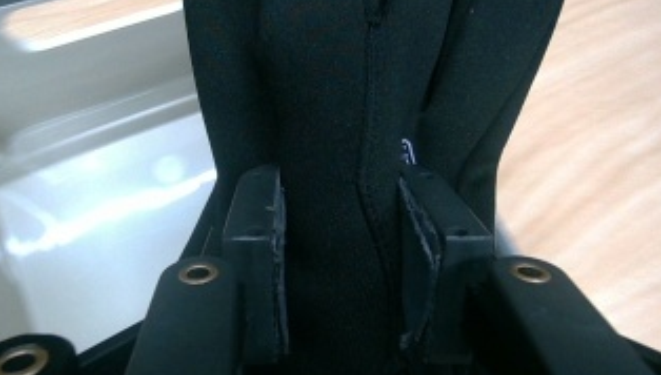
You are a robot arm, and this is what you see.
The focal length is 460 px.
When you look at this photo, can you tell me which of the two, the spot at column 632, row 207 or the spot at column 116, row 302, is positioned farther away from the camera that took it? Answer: The spot at column 632, row 207.
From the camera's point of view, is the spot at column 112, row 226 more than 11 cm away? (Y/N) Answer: Y.
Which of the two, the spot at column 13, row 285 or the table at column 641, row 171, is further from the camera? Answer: The table at column 641, row 171.
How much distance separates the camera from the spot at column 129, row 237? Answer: 22.9 cm.
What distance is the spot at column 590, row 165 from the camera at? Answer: 30.2 cm.
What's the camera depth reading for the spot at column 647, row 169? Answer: 31.0 cm.
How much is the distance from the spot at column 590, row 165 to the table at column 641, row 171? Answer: 3.6 cm.
